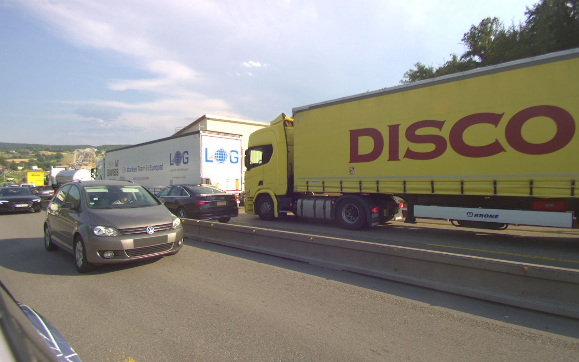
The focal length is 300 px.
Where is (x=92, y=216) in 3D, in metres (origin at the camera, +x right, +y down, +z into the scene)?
(-3.47, 0.64, 5.43)

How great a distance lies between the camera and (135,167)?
19.4 metres

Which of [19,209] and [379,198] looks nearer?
[379,198]

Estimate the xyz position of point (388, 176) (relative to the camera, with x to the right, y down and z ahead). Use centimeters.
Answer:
(287, -10, 837)

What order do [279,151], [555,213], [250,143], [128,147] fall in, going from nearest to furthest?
1. [555,213]
2. [279,151]
3. [250,143]
4. [128,147]

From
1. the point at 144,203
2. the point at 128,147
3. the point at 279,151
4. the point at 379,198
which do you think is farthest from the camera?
the point at 128,147

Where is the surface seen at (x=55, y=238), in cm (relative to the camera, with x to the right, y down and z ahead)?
(-462, 114, 606)

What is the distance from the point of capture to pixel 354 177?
9.01 metres

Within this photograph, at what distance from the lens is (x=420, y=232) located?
829 cm

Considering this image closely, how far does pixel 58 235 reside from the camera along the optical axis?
19.6ft

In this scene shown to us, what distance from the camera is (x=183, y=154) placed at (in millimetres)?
15308

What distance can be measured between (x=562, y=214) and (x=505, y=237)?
2224 millimetres

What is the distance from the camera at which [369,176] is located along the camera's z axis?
8807 millimetres

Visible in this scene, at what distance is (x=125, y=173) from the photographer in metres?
20.5

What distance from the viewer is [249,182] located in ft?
40.1

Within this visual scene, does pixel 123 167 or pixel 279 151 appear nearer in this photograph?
pixel 279 151

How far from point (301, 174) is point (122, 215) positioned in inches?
235

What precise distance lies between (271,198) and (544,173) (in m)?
7.76

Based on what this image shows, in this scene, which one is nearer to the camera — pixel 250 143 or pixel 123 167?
pixel 250 143

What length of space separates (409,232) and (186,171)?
10960mm

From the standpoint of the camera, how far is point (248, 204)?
1222 cm

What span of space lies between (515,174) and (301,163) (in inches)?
231

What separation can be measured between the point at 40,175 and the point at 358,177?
73280 millimetres
